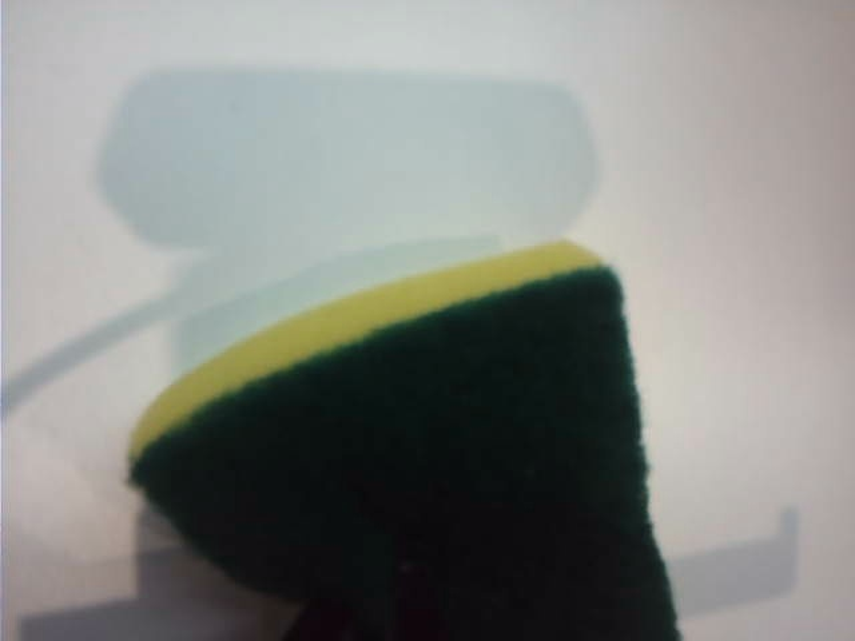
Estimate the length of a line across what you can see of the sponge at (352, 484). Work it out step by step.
Actual size ≈ 7.4 cm
Endpoints: (166, 516), (640, 436)
Size in pixels = √((640 − 166)² + (516 − 436)²) = 481 px
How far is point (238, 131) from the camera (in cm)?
9.5
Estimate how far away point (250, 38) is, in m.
0.094
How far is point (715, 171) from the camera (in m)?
0.120
